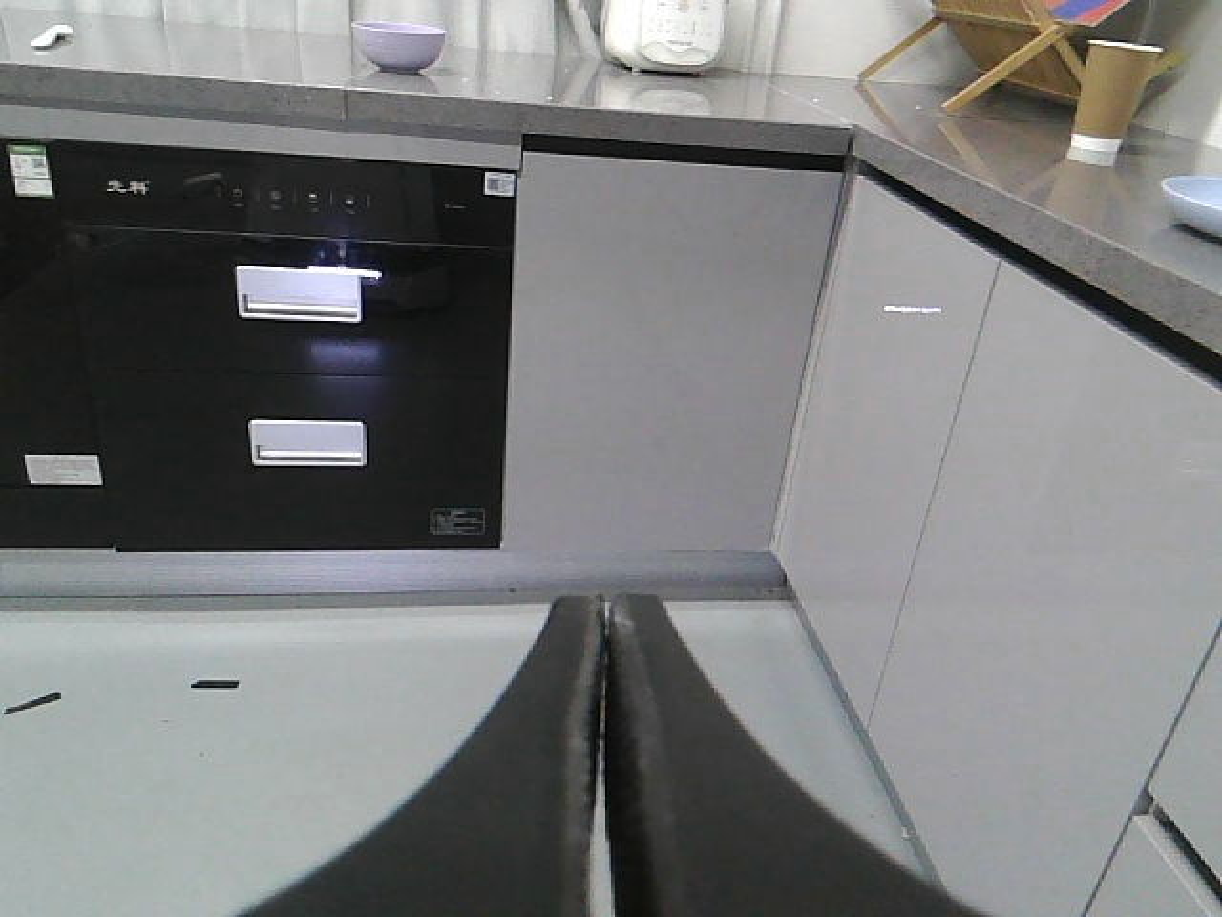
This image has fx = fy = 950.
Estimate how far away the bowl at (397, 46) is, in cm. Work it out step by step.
Real span ≈ 11.2 cm
Opposite edges: (358, 43), (439, 50)
Span in the image = √((439 − 358)² + (50 − 43)²) = 81 px
Distance = focal length × real span ÷ span in the image = 950 × 11.2 ÷ 81 = 131.4 cm
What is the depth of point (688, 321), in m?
1.382
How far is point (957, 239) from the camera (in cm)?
104.0
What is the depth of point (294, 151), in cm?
124.3
